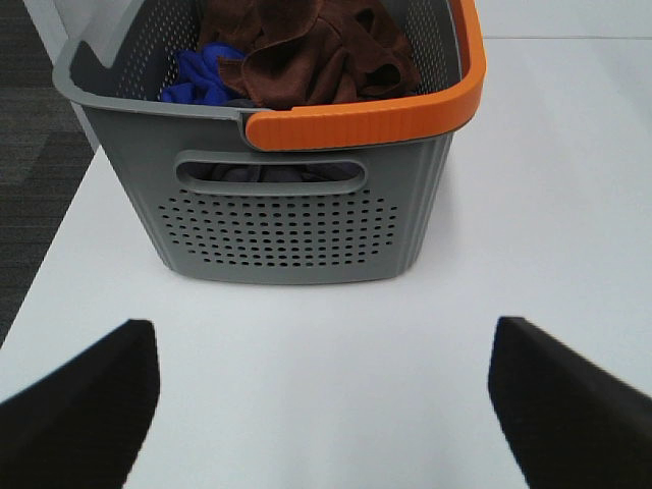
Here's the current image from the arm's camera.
Does the blue cloth located at (199,75) come after or before the image centre in a left-to-right scan?
before
If this photo were mirrored left to right, would the part of the blue cloth located at (199,75) end up on the left half?
no
